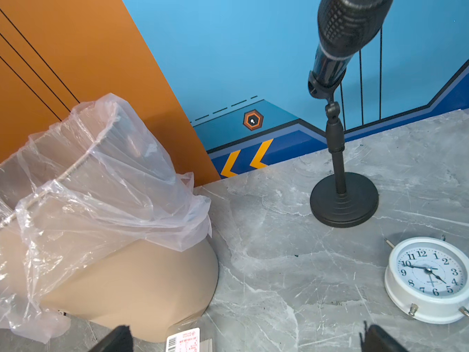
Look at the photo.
Prompt: If the robot turned its wrist camera as little as possible so that the round stand near column 343, row 199 ended up dead centre, would it turn right or left?
Response: right

Prompt: Suppose the left side of the image were blacked out. Would the part of the bin near column 137, row 283 be hidden?
Response: yes

